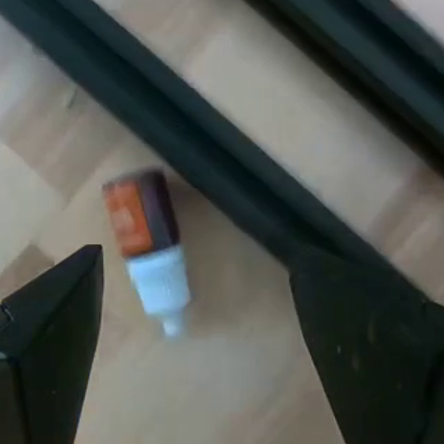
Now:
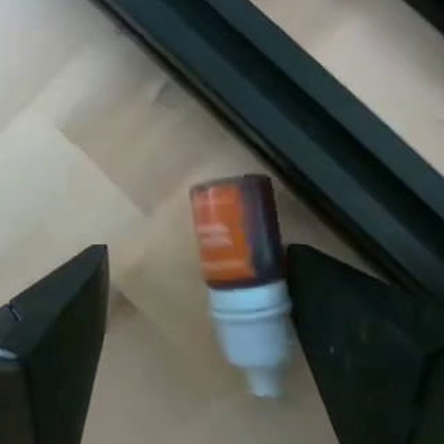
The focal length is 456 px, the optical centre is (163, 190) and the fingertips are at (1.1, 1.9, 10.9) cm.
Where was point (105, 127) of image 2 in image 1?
[30, 130]
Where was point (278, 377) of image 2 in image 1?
[182, 319]
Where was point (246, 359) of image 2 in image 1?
[157, 308]
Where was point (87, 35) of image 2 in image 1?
[10, 54]
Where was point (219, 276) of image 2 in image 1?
[130, 248]
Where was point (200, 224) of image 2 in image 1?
[112, 211]
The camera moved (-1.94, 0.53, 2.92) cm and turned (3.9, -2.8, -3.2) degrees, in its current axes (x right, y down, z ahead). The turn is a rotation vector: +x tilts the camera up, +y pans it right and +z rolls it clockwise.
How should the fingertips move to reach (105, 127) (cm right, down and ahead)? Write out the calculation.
Same point in image 1: (30, 130)
Lens distortion: small
Without the rotation = (30, 130) rotated by (-3.9, 2.8, 3.2) degrees = (57, 155)
Parallax in x = 57 − 105 = -48 px
Pixels from centre = 57 − 163 = -106 px
Depth = (focal length × move right − pixels from centre × move ahead) ÷ parallax = (456 × (-1.94) − (-106) × 2.92) ÷ (-48) = (-884.64 − (-309.52)) ÷ (-48) = -575.12 ÷ (-48) = 12.0 cm
Right of the camera = (x − centre x) × depth ÷ focal length = (105 − 163) × 12.0 ÷ 456 = -1.5 cm
Down from the camera = (y − centre y) × depth ÷ focal length = (127 − 190) × 12.0 ÷ 456 = -1.7 cm
Offset = (right, down, depth) − fingertips = (-1.5, -1.7, 12.0) − (1.1, 1.9, 10.9) = (-2.6, -3.6, 1.1) cm
Is that point where the fingertips would close? no
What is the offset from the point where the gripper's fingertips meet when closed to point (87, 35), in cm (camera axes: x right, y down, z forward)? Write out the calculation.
Same point in image 1: (10, 54)
Lens distortion: small
Without the rotation = (10, 54) rotated by (-3.9, 2.8, 3.2) degrees = (44, 81)
Parallax in y = 81 − 35 = 46 px
Pixels from centre = 81 − 190 = -109 px
Depth = (focal length × move down − pixels from centre × move ahead) ÷ parallax = (456 × 0.53 − (-109) × 2.92) ÷ 46 = (241.68 − (-318.28)) ÷ 46 = 559.96 ÷ 46 = 12.2 cm
Right of the camera = (x − centre x) × depth ÷ focal length = (87 − 163) × 12.2 ÷ 456 = -2.0 cm
Down from the camera = (y − centre y) × depth ÷ focal length = (35 − 190) × 12.2 ÷ 456 = -4.1 cm
Offset = (right, down, depth) − fingertips = (-2.0, -4.1, 12.2) − (1.1, 1.9, 10.9) = (-3.1, -6.0, 1.3) cm
Is that point where the fingertips would close? no
